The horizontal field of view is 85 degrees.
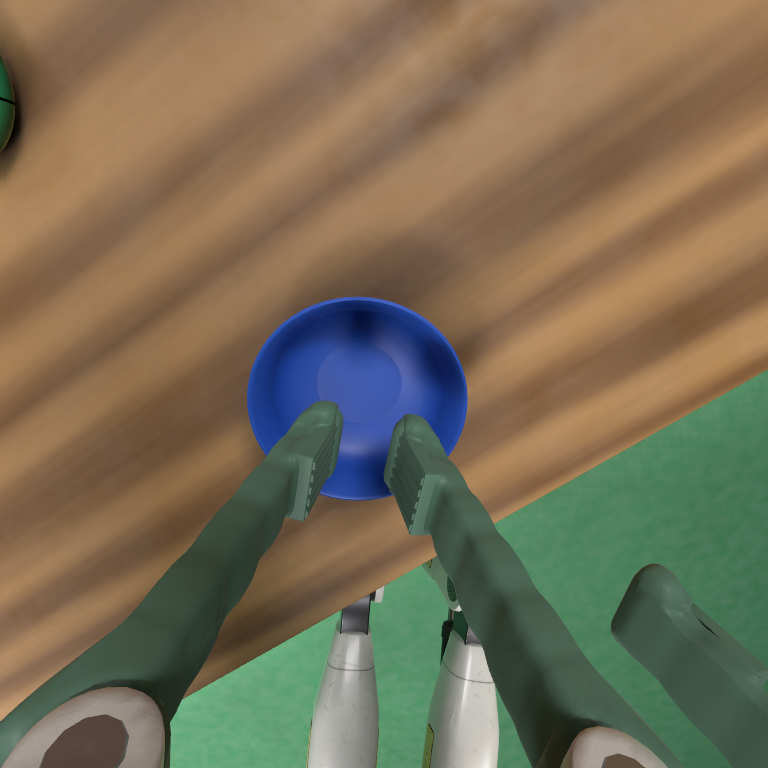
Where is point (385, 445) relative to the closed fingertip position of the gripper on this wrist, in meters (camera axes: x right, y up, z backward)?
(0.009, -0.008, -0.050)

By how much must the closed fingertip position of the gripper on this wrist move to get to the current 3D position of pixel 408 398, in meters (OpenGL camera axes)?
(0.021, 0.017, -0.046)

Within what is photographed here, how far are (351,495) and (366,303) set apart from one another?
0.311ft

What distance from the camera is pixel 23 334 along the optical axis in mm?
209

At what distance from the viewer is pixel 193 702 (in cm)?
150.0

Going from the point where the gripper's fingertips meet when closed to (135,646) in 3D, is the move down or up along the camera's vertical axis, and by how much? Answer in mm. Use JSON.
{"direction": "down", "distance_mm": 19}

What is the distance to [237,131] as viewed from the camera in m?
0.184

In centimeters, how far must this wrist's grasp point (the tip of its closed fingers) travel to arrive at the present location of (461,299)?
9.2

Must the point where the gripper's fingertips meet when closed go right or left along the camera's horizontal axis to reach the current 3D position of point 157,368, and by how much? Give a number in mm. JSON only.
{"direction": "left", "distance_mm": 110}

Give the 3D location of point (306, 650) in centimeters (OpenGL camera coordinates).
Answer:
(-26.8, -92.2, -143.8)

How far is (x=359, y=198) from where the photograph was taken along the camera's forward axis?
195 mm

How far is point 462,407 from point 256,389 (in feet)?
0.309

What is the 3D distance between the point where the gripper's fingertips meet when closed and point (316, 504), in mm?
95

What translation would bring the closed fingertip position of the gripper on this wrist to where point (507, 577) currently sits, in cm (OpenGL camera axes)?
(3.9, -2.2, 7.3)

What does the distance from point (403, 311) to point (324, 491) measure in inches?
3.76

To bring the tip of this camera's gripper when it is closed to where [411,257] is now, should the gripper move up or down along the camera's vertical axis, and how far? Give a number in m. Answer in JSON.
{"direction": "up", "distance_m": 0.087}

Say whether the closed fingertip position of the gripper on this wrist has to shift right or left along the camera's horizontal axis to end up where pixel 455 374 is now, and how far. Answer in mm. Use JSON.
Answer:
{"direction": "right", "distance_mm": 41}

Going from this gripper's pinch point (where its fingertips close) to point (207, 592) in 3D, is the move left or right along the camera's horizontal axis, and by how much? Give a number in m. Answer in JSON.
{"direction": "left", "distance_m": 0.027}

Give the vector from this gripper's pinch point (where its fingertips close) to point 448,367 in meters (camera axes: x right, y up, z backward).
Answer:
(0.038, 0.033, -0.019)

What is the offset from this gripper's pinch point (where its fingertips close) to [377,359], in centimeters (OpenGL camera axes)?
(0.5, 3.8, -4.0)
